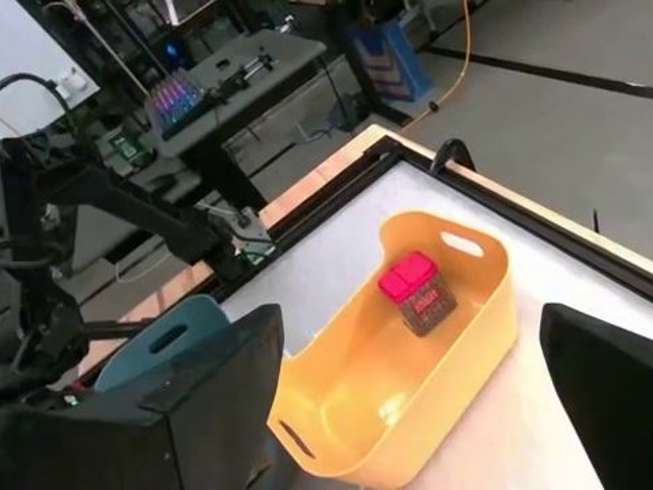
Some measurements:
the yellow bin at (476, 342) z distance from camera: 39 centimeters
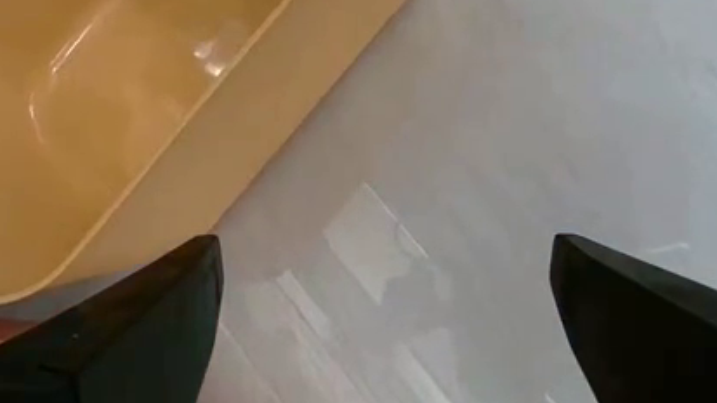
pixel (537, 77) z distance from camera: 29 centimeters
